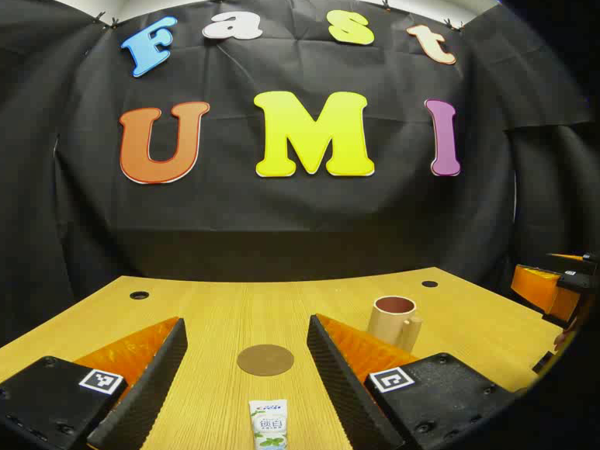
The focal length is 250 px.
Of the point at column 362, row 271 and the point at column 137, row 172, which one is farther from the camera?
The point at column 362, row 271
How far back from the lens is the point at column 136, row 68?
Approx. 527 millimetres
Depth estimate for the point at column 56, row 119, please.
Approx. 393 millimetres
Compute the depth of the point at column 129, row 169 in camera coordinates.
Approx. 559 millimetres
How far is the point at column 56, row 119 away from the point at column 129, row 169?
Approx. 332 millimetres
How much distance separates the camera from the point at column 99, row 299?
Approx. 432 millimetres
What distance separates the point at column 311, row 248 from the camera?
Approx. 684 millimetres
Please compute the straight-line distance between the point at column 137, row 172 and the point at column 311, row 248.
Approx. 547 millimetres
